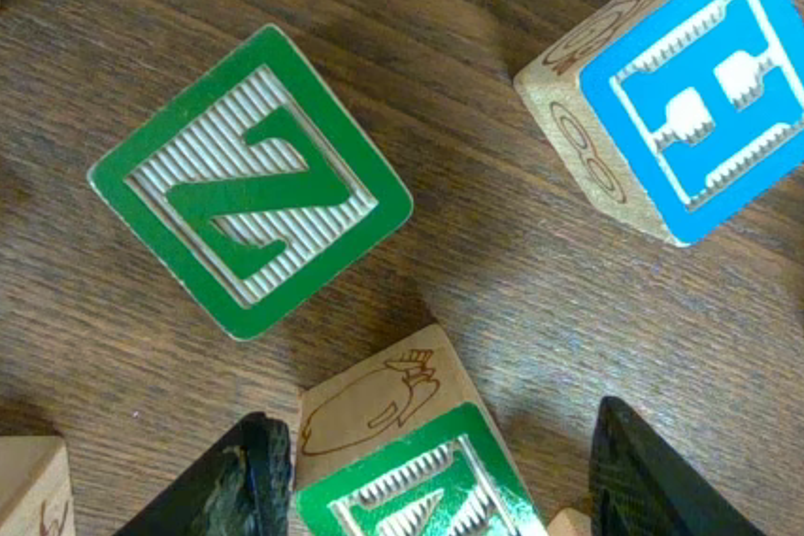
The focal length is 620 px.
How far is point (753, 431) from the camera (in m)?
0.131
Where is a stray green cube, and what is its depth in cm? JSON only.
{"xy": [427, 502], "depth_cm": 8.4}
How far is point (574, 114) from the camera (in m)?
0.088
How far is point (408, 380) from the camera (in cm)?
9.9
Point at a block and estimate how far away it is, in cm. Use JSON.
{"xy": [251, 185], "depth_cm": 7.7}
